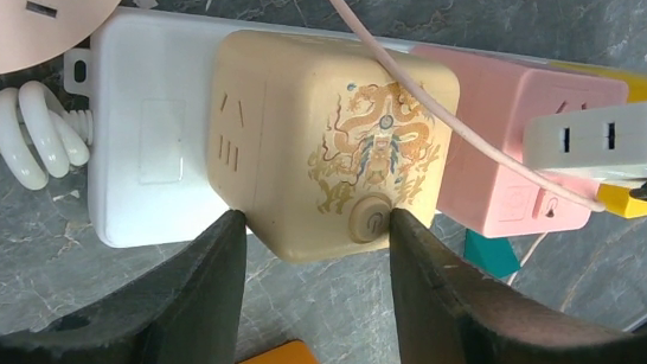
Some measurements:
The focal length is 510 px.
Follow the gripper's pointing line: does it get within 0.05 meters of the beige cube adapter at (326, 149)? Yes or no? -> Yes.
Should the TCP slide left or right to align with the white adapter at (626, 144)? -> right
